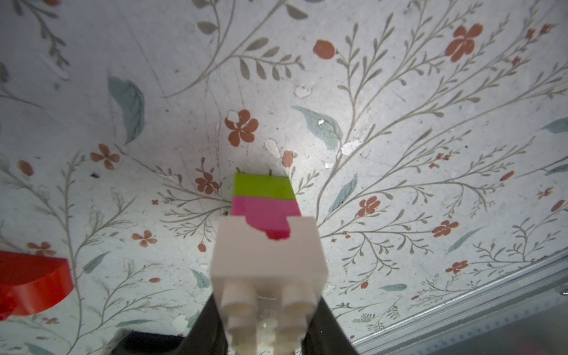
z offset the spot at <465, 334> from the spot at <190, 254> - 0.114 m.
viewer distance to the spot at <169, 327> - 0.177 m.
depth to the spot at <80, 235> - 0.117 m.
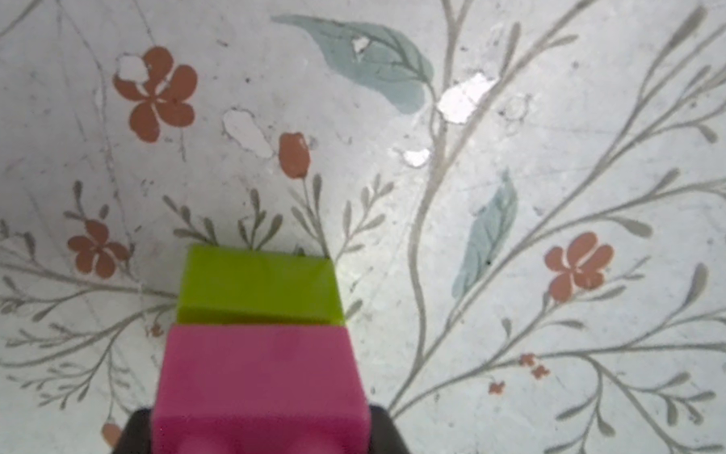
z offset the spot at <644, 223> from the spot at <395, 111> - 0.022 m.
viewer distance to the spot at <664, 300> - 0.135 m.
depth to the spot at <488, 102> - 0.104 m.
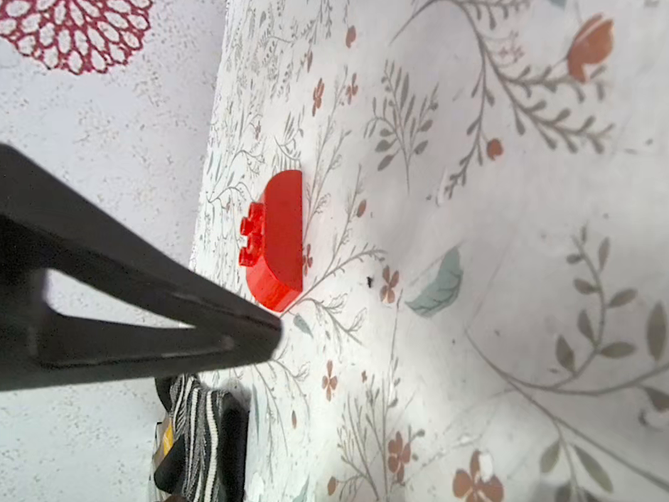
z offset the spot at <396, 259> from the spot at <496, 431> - 0.055 m.
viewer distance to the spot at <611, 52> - 0.088 m.
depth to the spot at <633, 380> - 0.073 m.
